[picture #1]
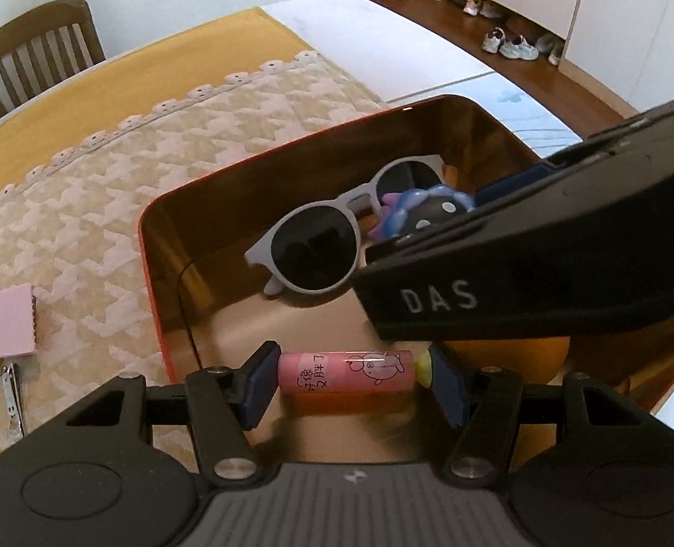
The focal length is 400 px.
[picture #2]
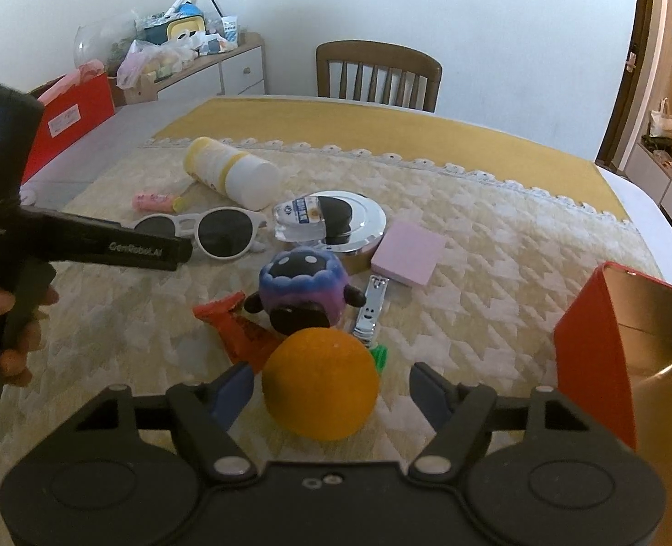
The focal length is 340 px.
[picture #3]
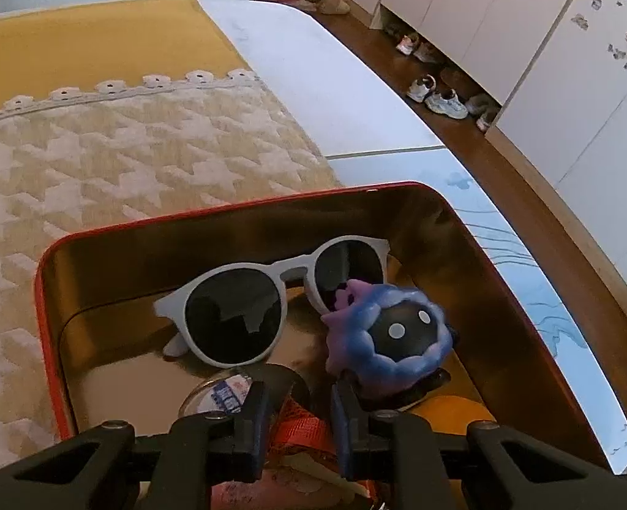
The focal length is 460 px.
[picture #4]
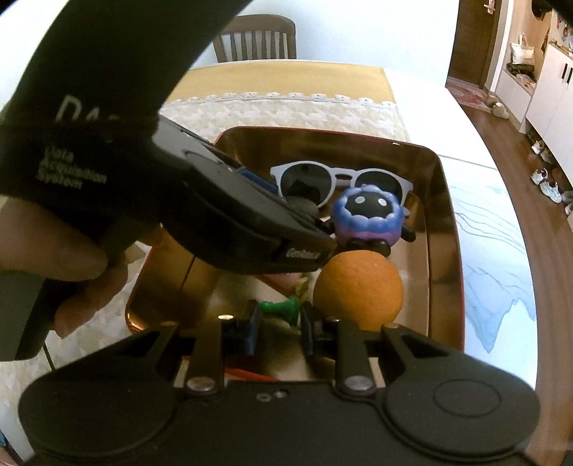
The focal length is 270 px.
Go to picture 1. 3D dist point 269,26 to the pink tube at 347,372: 15.6 in
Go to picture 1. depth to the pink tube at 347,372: 5.8 in
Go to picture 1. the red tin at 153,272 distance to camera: 6.2 in
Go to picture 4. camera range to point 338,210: 6.6 in
